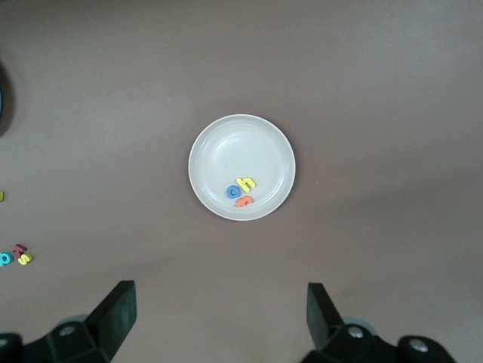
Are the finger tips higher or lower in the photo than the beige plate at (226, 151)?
lower
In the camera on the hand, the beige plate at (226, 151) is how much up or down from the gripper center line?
up 7 cm
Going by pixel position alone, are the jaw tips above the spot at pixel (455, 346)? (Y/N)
Y
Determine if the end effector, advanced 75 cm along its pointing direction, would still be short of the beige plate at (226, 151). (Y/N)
N
